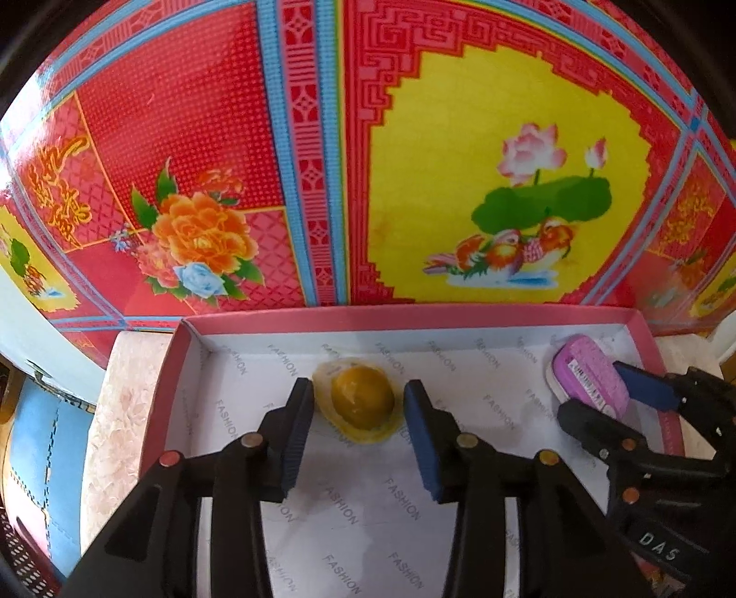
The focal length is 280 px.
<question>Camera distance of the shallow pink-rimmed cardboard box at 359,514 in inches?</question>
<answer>That's 3.8 inches.</answer>
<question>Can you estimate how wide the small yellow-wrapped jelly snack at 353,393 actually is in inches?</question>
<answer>That'd be about 1.3 inches.</answer>
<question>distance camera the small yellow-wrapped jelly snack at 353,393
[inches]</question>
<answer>4.4 inches or so.</answer>
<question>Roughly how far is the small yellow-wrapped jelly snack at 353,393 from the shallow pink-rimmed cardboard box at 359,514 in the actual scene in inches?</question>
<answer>The distance is about 2.1 inches.</answer>
